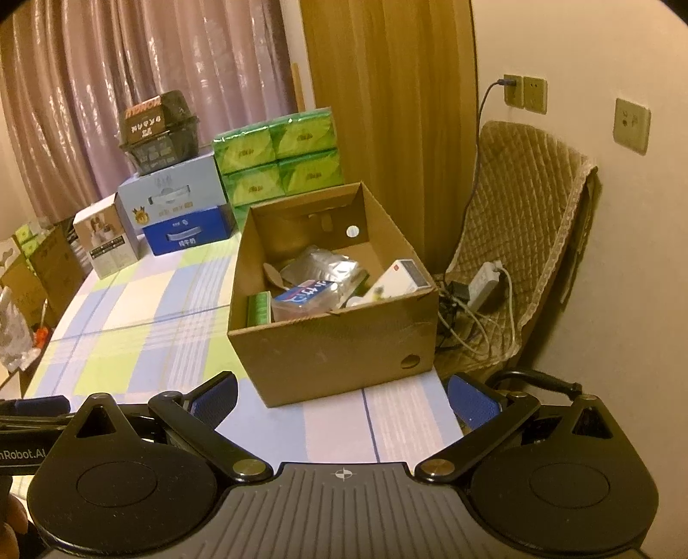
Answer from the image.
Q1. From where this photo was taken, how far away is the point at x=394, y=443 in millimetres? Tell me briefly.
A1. The camera is 318 mm from the point at x=394, y=443.

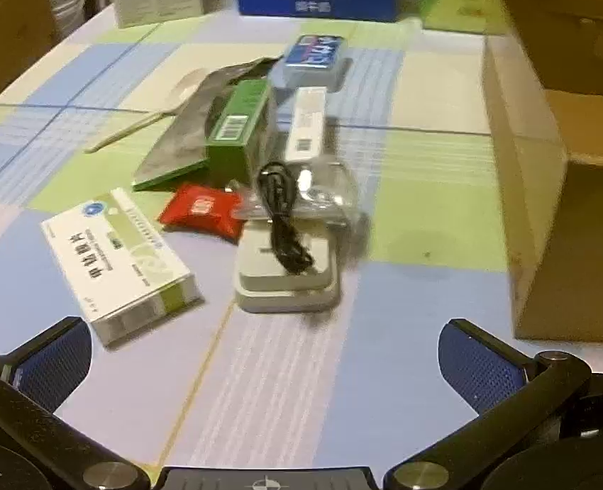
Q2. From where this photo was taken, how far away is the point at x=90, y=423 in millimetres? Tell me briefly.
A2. The camera is 271 mm from the point at x=90, y=423.

